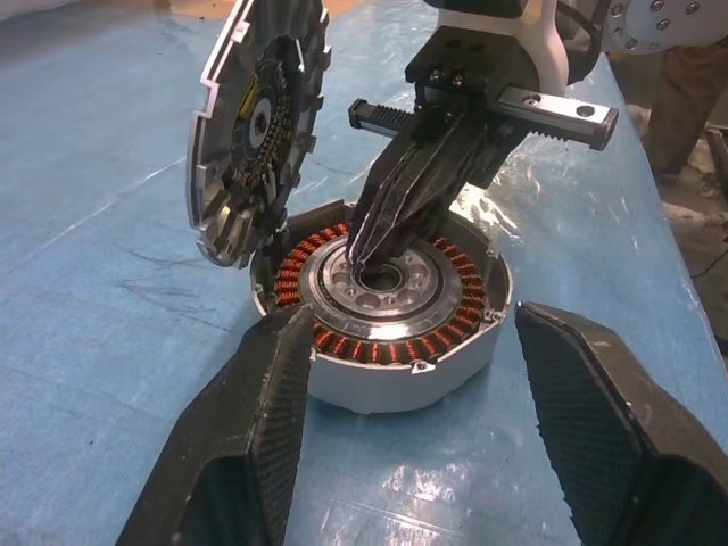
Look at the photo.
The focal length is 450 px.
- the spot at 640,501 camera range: 6 cm
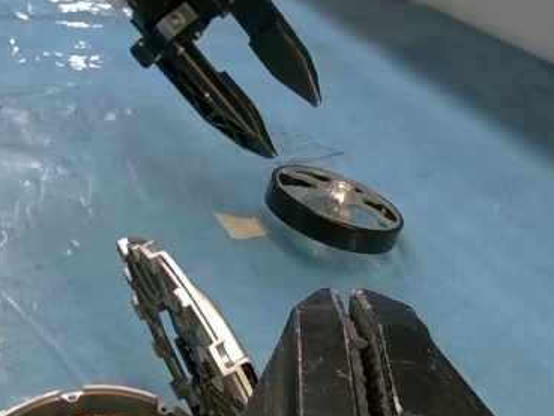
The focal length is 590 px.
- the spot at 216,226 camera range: 36 cm
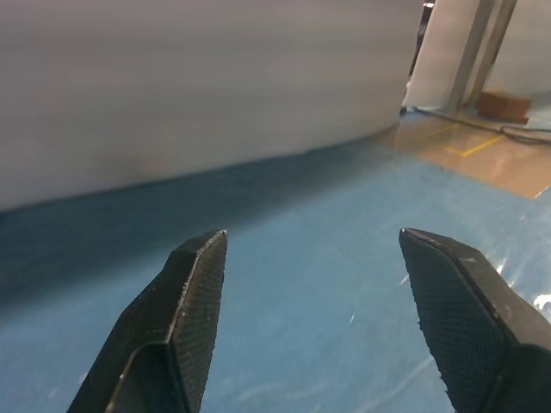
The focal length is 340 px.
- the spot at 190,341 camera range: 7 cm
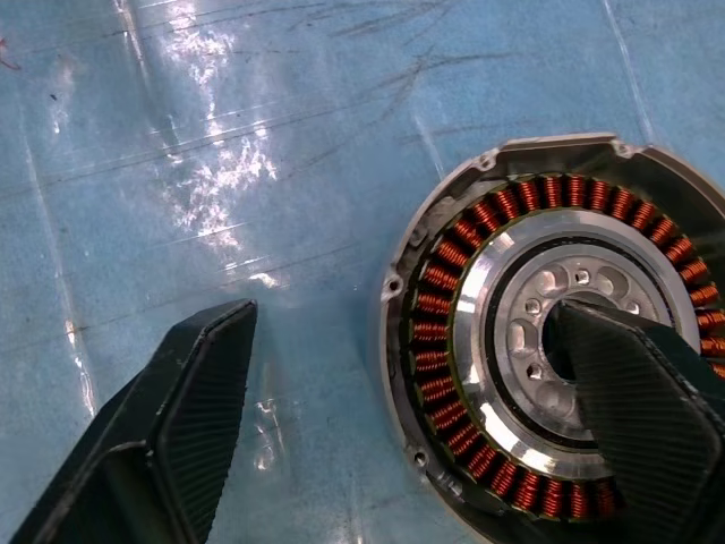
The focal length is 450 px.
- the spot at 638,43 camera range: 14 cm
